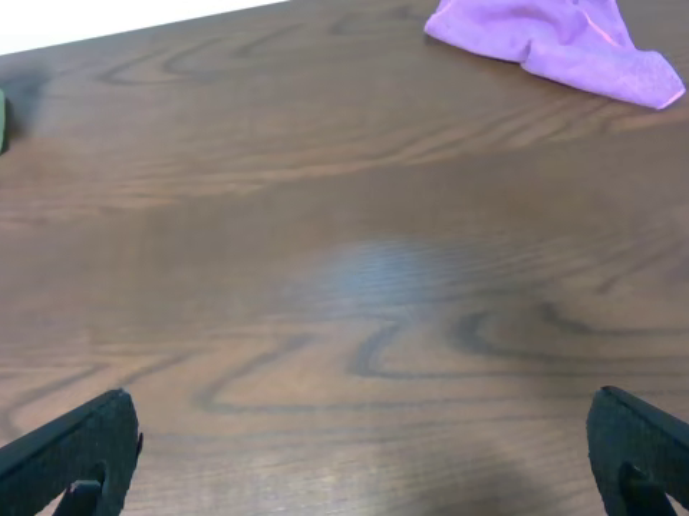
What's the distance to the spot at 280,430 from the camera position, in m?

Approximately 0.385 meters.

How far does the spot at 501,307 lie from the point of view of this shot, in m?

About 0.407 meters.

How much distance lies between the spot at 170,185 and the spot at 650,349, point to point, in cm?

Close to 50.3 centimeters.

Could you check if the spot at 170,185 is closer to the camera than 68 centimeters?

yep

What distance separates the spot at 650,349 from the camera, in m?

The depth is 0.372 meters.

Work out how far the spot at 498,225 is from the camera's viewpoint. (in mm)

The spot at 498,225 sits about 448 millimeters away.

